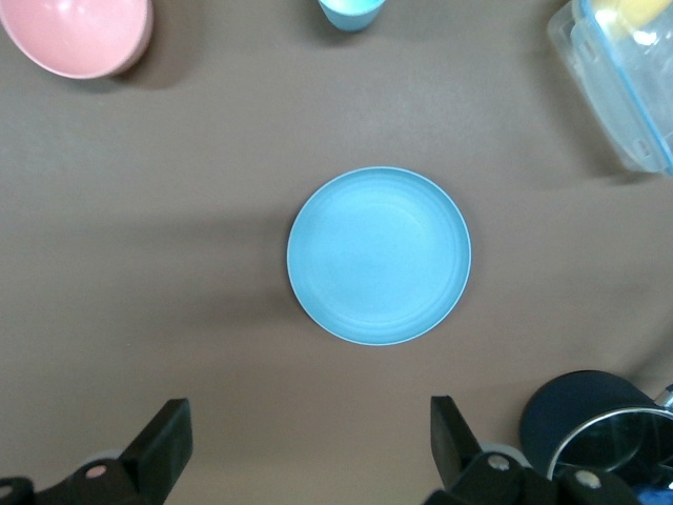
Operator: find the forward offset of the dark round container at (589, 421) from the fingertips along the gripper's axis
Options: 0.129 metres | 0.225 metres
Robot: 0.225 metres
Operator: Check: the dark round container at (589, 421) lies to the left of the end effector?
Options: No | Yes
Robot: No
